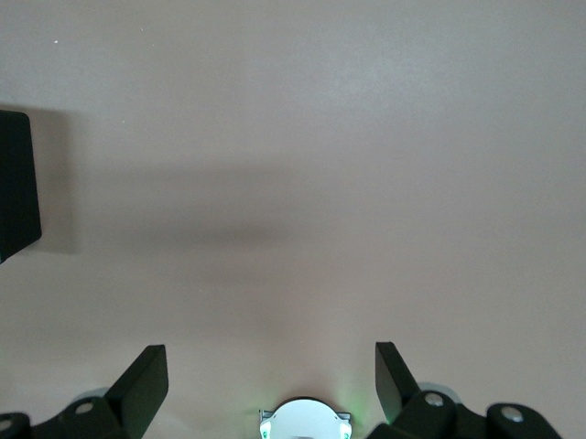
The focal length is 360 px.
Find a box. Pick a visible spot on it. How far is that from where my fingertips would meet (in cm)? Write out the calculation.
Where the fingertips would meet: pixel (271, 349), depth: about 16.4 cm
Box: pixel (16, 183), depth: about 56.8 cm
Forward = object depth - fingertip depth = 56.8 - 16.4 = 40.4 cm
Right of the fingertips: about -44.0 cm
Down from the fingertips: about -12.1 cm
Total distance = sqrt(forward^2 + right^2 + down^2) = sqrt(40.4^2 + (-44.0)^2 + (-12.1)^2) = 60.9 cm
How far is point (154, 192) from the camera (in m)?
0.62
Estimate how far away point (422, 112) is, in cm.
56.0
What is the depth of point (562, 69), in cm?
53.3
